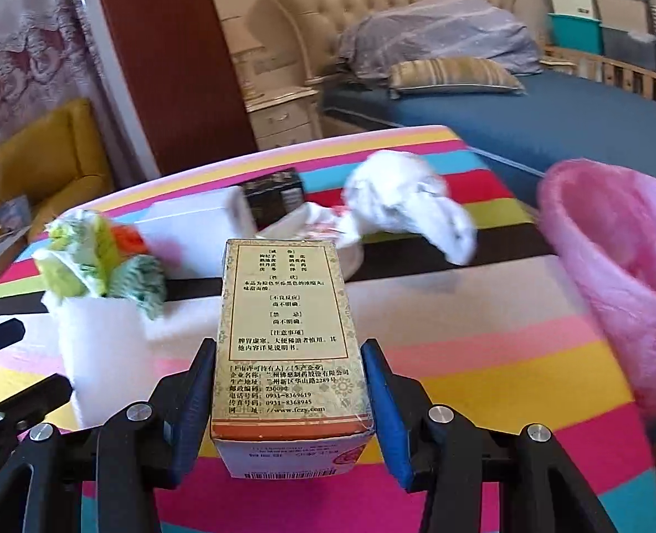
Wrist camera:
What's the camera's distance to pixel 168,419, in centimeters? About 7.0 cm.
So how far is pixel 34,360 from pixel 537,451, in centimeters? About 37.8 cm.
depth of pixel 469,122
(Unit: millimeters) About 923 mm.
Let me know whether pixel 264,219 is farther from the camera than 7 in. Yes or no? Yes.
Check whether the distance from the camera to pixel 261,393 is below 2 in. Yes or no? No.
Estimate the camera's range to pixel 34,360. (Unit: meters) About 0.232 m.
